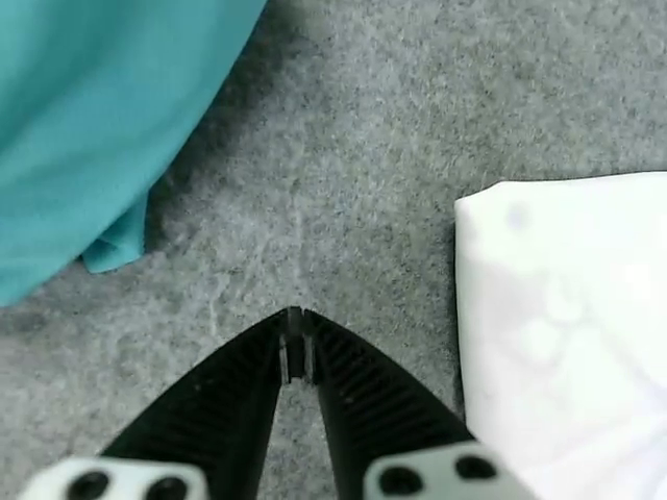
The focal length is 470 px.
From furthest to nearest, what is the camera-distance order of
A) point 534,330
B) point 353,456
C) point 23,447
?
point 534,330
point 23,447
point 353,456

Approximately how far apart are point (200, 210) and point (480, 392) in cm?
11.9

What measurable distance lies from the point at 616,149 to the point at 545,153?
3.2 cm

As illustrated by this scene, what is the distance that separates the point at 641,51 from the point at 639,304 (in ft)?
0.335

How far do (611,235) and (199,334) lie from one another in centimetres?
16.0

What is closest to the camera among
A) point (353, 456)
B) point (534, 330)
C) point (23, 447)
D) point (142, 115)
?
point (353, 456)

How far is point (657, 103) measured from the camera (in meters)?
0.193

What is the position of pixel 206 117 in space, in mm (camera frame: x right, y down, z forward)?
(-37, -41, 155)

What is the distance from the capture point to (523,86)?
0.180 meters

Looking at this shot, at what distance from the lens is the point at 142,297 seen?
0.498 feet

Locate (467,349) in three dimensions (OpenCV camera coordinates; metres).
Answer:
(0.053, 0.039, 0.173)

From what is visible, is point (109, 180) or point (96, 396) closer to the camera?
point (109, 180)

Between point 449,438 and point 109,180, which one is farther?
point 109,180

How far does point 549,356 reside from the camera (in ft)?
0.588

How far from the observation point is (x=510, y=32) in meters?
0.178

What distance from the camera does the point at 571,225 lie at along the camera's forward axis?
184mm

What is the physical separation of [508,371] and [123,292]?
0.137m

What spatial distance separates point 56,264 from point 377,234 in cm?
10.0

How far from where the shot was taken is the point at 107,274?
150 millimetres

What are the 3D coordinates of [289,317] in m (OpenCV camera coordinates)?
(-0.009, 0.020, 0.128)

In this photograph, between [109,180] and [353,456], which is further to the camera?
[109,180]

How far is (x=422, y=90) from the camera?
0.171 m

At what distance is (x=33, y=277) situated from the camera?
125 mm
